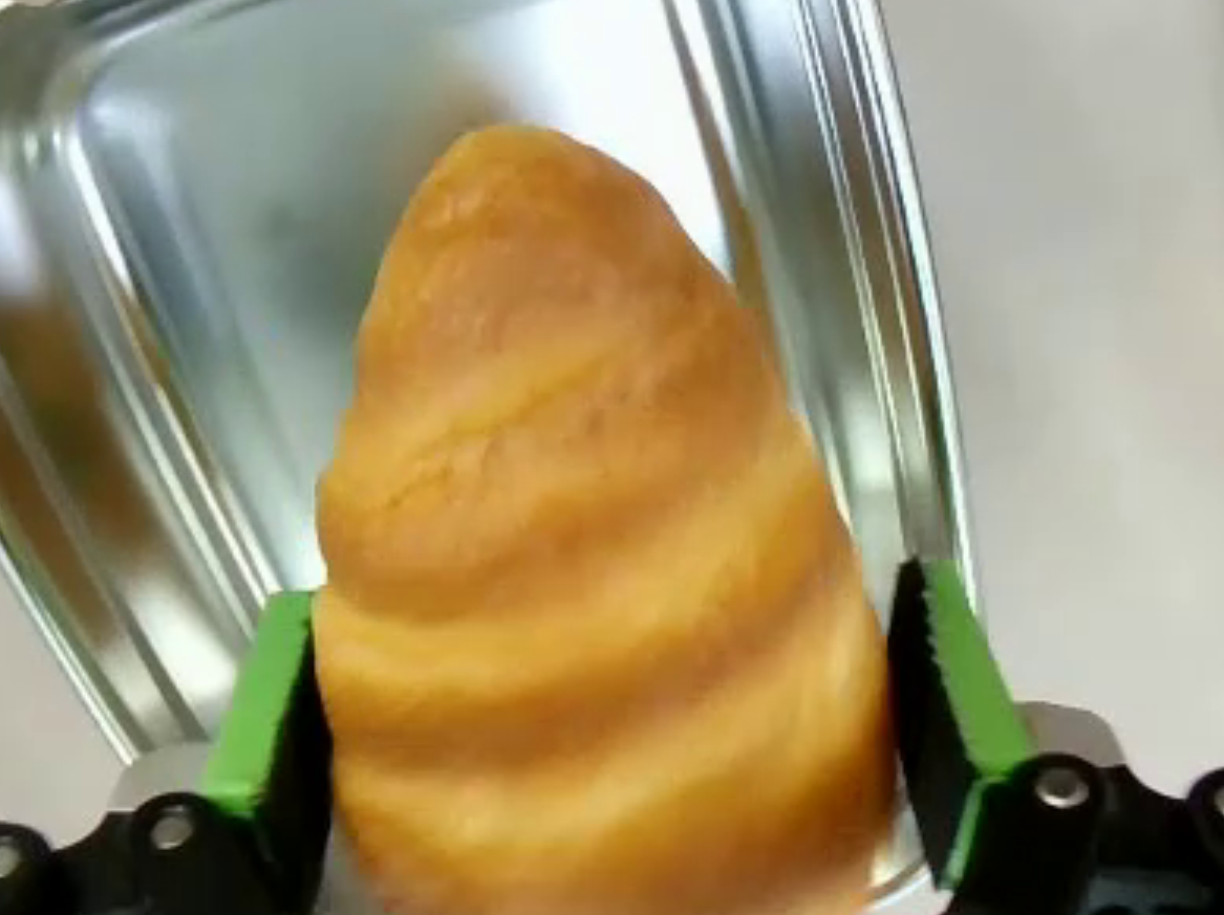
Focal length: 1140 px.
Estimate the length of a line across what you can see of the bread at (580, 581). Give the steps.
Physical size ≈ 5.6 cm
Opposite edges: (317, 607), (849, 555)
Size in the image = √((849 - 317)² + (607 - 555)²) = 535 px
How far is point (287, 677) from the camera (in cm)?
11.9
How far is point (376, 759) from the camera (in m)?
0.111
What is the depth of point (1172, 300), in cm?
20.0
